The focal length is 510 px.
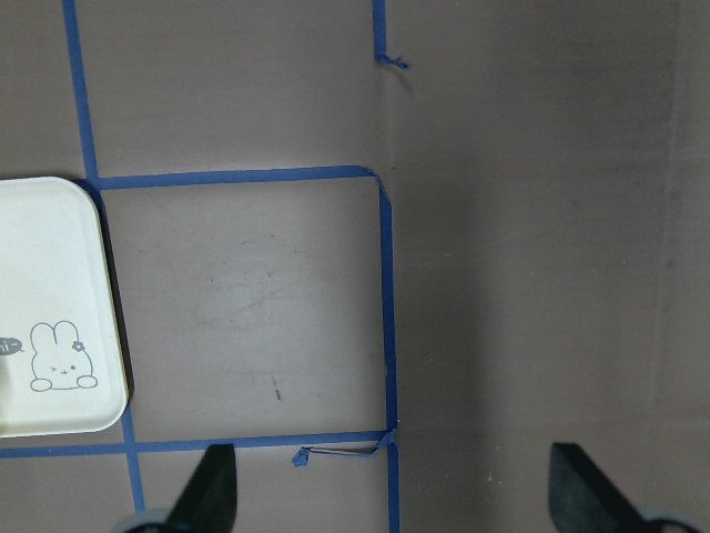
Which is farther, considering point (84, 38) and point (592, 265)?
point (592, 265)

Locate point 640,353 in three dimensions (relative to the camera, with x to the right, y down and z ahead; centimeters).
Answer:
(25.3, 7.9, 46.2)

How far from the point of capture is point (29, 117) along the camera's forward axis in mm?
407

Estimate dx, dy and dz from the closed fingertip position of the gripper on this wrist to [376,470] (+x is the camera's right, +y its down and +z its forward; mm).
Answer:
(4, 132, 319)

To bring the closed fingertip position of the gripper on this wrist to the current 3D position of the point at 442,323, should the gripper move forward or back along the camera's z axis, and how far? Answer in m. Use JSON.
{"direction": "forward", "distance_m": 0.291}

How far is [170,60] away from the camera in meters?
0.401

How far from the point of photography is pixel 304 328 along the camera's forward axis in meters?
0.449

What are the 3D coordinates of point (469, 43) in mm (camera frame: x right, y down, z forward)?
(87, -175, 404)

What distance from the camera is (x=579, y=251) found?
441 millimetres

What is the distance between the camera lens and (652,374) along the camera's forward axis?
1.530 feet

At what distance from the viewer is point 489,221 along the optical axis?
434 millimetres

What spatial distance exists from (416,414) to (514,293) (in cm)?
14.1

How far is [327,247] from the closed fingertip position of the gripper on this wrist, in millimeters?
287

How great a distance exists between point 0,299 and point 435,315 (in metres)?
0.374

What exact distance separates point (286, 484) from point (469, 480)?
0.172 m

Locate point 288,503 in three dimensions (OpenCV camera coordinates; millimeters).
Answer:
(-67, 224, 484)

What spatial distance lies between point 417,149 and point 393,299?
0.128 metres

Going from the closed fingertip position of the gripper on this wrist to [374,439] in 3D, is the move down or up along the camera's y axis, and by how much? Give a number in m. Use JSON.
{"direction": "down", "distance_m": 0.101}

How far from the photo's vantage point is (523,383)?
0.465 metres

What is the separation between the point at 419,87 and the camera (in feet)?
1.344

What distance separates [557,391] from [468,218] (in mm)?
181

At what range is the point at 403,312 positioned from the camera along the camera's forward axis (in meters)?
0.448

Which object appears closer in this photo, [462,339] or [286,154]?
[286,154]

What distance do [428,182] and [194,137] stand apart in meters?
0.194
